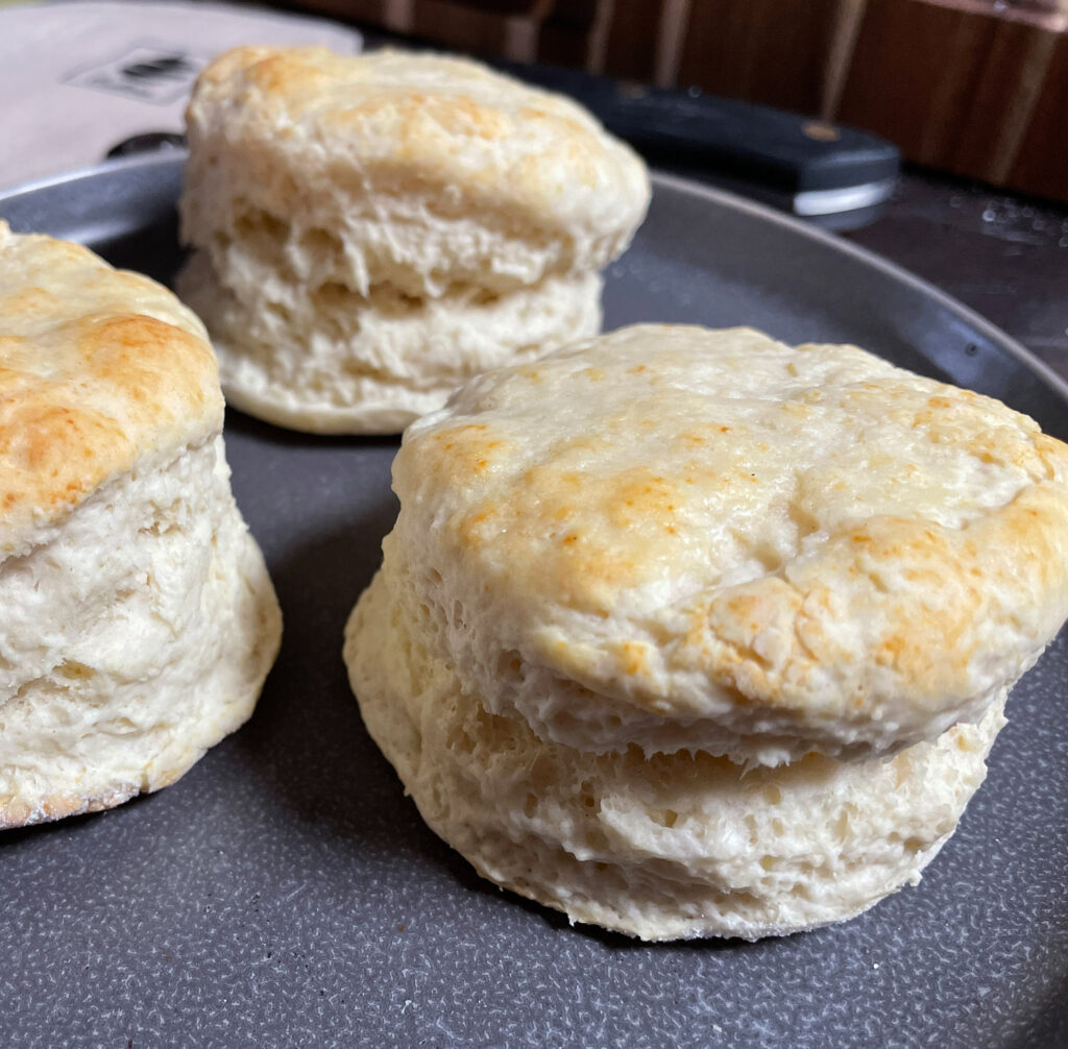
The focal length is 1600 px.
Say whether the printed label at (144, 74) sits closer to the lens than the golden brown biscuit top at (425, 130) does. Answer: Nope.
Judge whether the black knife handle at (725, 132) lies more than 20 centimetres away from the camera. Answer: Yep.
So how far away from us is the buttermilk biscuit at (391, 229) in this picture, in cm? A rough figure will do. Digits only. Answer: 21
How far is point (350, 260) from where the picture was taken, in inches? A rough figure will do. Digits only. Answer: 8
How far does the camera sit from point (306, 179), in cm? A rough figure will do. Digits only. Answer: 21
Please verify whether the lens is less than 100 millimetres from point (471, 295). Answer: Nope.
